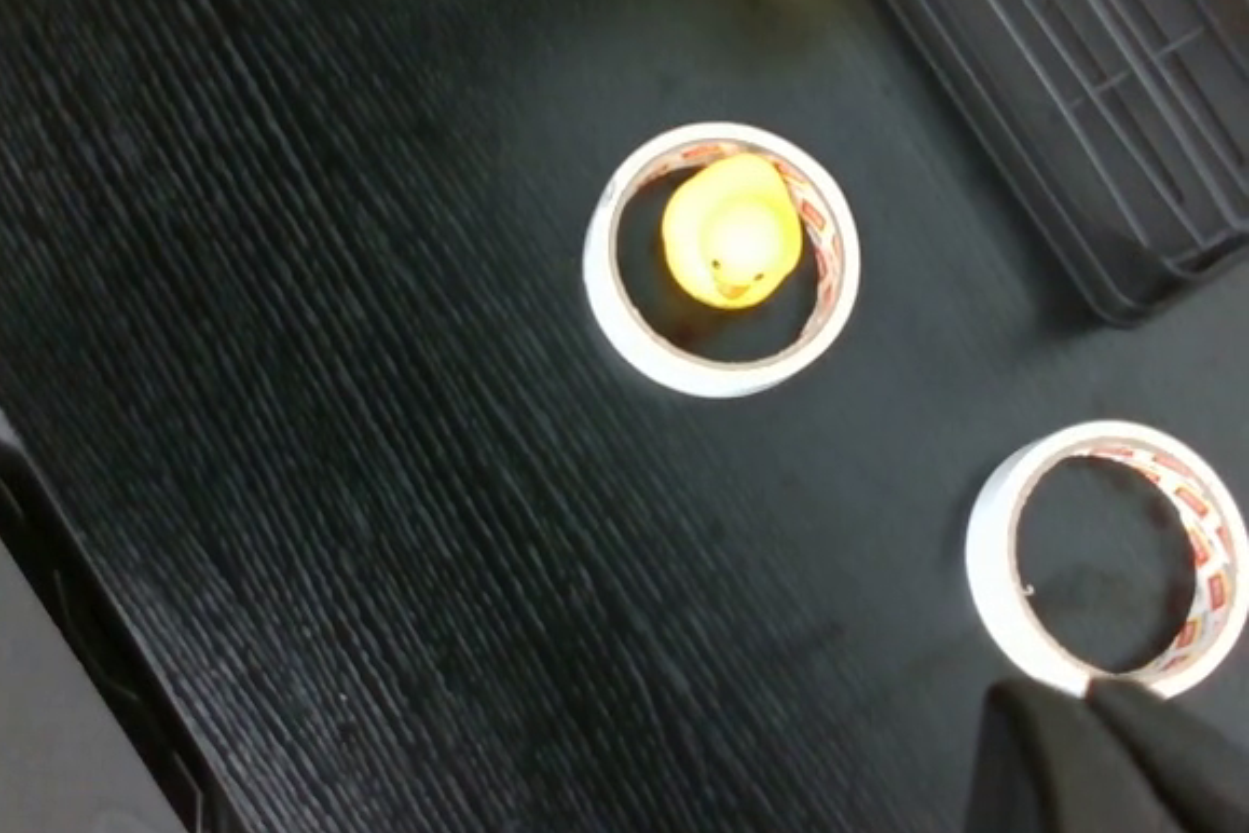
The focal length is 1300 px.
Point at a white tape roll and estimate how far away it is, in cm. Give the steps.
Location: (700, 143)
Edge pixels: (585, 260), (859, 260)
Span in the image = 859 - 585 = 274 px
True span ≈ 9.6 cm
Distance = focal length * true span / span in the image = 1300 * 9.6 / 274 = 45.5 cm
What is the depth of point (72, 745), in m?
0.927
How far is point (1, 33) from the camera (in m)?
0.443
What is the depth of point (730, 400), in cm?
46.2
